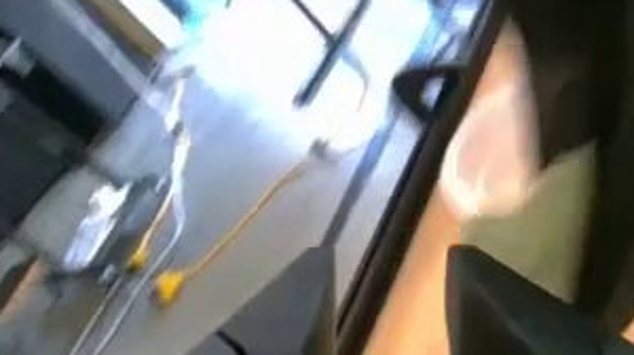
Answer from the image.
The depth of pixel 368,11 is 3.285 m.
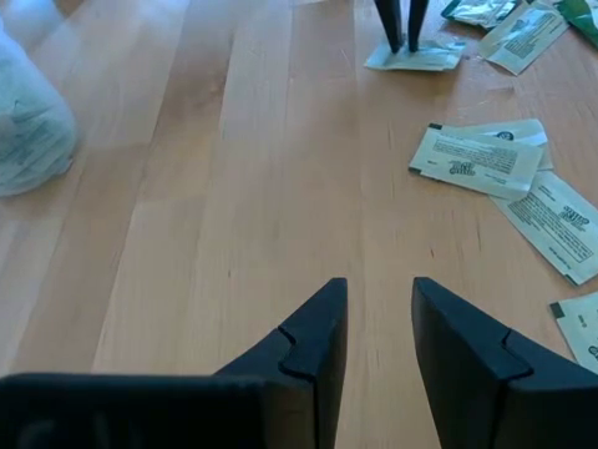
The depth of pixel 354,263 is 0.202 m.
